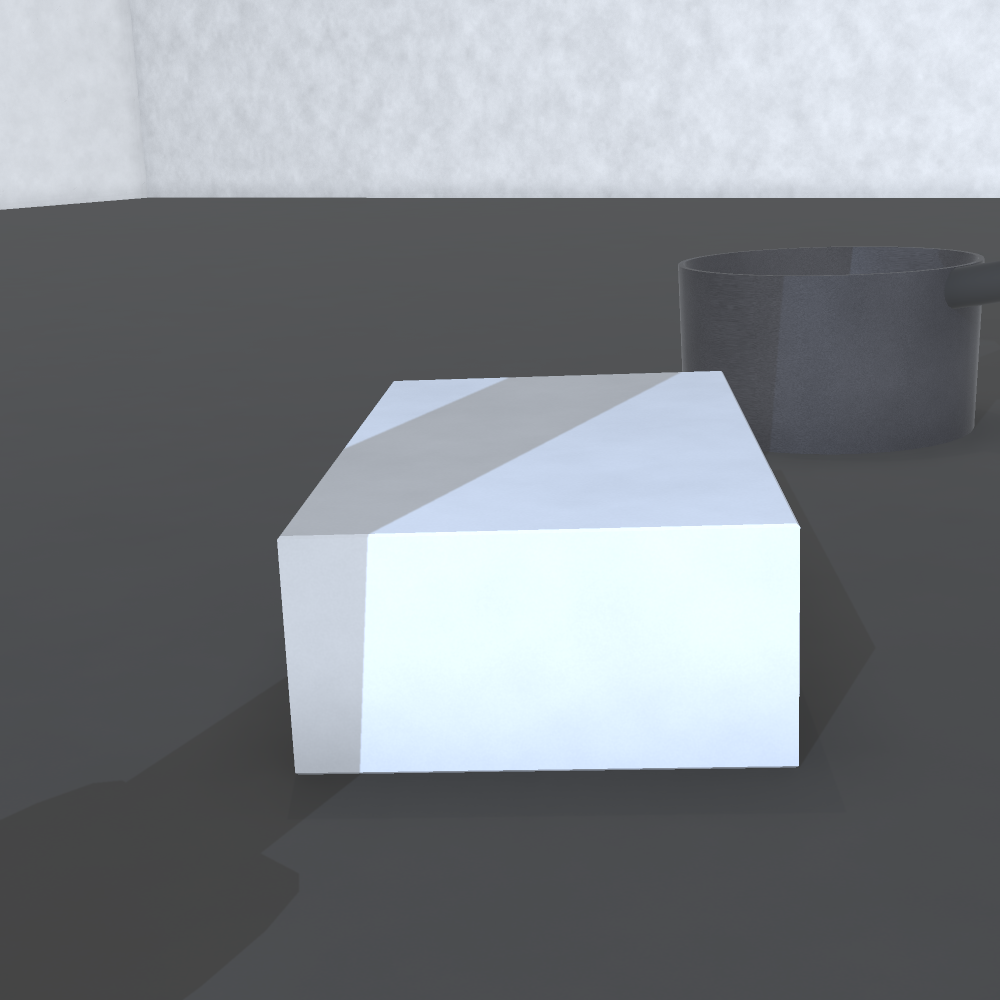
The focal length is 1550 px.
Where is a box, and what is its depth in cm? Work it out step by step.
Position in the image: (545, 583)
Opposite edges: (280, 576), (799, 568)
Size in pixels = sqrt((799 - 280)^2 + (576 - 568)^2) = 519 px
True size: about 14.3 cm
Distance = focal length * true size / size in pixels = 1550 * 14.3 / 519 = 42.7 cm
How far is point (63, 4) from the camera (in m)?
4.075
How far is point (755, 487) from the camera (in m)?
0.462
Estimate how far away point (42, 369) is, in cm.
124.2
